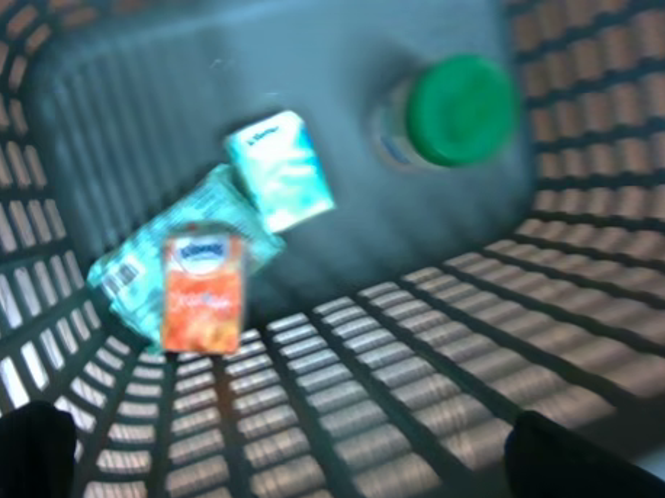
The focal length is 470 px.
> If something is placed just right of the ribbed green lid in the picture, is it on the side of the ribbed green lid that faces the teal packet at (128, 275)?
no
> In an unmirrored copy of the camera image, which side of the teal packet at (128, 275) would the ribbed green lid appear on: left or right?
right
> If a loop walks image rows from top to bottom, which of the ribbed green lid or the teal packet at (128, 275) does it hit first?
the ribbed green lid
